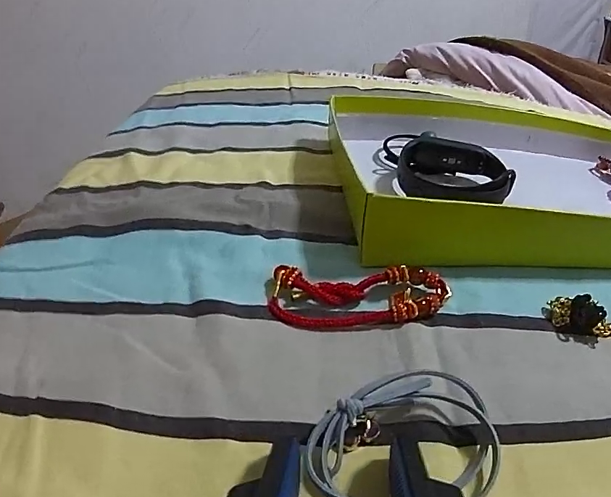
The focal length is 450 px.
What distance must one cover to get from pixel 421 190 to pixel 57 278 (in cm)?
18.1

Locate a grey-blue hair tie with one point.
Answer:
(406, 434)

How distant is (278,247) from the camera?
0.656ft

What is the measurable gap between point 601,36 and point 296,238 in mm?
2560

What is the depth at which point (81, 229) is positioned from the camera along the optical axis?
21.5 cm

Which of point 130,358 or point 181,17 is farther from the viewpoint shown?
point 181,17

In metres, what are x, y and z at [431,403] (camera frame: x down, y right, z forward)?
(0.050, 0.041, 0.134)

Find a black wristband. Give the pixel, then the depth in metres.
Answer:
[454, 166], 0.248 metres

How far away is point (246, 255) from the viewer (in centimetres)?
19.6

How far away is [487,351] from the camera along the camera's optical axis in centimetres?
15.2

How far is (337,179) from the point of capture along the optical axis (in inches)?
10.13

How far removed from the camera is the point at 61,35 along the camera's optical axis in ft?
3.059

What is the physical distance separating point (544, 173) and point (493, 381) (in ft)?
0.670

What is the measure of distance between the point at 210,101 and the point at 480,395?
0.340 metres

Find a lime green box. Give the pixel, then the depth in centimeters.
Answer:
(538, 239), 18.1 centimeters

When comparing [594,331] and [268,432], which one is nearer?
[268,432]

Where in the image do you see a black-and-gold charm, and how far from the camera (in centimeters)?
[580,316], 15.8 centimeters

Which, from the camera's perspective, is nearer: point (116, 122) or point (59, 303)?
point (59, 303)

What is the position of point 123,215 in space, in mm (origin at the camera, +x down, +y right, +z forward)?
(-21, -96, 224)

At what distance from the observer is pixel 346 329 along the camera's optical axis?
0.161 metres

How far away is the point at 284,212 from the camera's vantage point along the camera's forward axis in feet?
0.739
